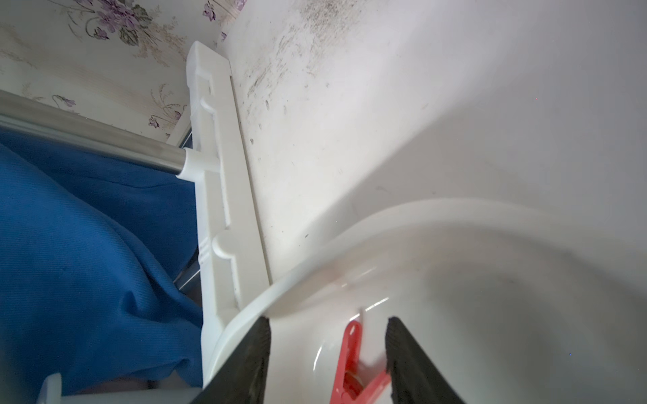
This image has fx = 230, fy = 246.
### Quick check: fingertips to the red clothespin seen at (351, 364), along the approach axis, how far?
Approximately 1.1 centimetres.

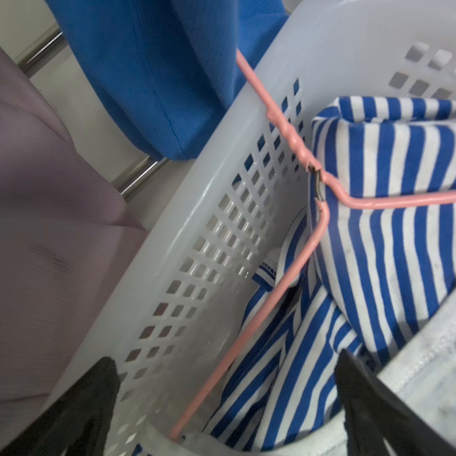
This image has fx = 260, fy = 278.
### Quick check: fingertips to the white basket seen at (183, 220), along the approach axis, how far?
Approximately 3.4 centimetres.

